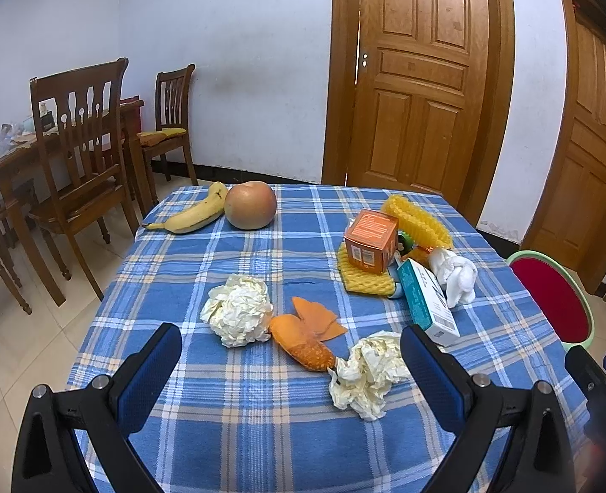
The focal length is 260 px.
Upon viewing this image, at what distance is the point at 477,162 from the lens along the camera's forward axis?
117.2 cm

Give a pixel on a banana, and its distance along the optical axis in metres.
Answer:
[195, 216], 0.334 metres

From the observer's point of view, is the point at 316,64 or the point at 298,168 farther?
the point at 298,168

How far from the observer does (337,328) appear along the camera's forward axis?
0.752 ft

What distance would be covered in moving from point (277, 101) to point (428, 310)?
1512 mm

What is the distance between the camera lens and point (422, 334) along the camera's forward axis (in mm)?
93

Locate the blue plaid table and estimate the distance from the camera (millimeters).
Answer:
(254, 428), 151 millimeters

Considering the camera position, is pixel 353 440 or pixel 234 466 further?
pixel 353 440

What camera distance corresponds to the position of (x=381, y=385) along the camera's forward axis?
157mm

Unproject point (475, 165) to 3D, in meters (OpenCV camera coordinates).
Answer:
(0.991, -0.467, 1.203)

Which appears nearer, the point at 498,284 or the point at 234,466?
the point at 234,466

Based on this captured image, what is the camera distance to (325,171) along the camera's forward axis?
150.7 centimetres

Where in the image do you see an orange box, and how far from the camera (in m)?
(370, 241), 0.253 m

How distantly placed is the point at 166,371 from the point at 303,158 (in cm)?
156.1

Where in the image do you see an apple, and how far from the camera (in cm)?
(250, 205), 32.4 cm

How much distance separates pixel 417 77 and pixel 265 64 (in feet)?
2.929

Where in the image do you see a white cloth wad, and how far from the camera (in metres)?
(457, 275), 0.230 metres

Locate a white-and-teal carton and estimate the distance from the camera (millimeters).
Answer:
(427, 301), 214 millimeters

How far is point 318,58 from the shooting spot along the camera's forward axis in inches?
44.93

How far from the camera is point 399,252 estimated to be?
299 mm

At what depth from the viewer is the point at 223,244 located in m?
0.326

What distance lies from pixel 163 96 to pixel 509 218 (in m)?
2.469

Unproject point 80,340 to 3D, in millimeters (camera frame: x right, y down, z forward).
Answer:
(-902, 381, 715)
